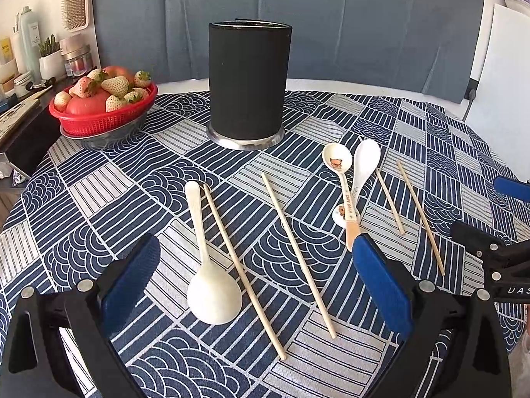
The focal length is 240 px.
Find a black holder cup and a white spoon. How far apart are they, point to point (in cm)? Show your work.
Black holder cup: pixel (248, 52), depth ≈ 24.3 cm
White spoon: pixel (213, 295), depth ≈ 15.2 cm
Gap across the image ≈ 22.1 cm
Depth gap = 24.3 − 15.2 = 9.1 cm
Total distance = √(gap across the image² + depth gap²) = √(22.1² + 9.1²) = 23.9 cm
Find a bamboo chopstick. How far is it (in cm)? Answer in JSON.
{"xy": [278, 345], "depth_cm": 13.4}
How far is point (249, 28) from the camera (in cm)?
22.6
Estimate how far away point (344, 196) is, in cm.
24.3
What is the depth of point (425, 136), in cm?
39.7
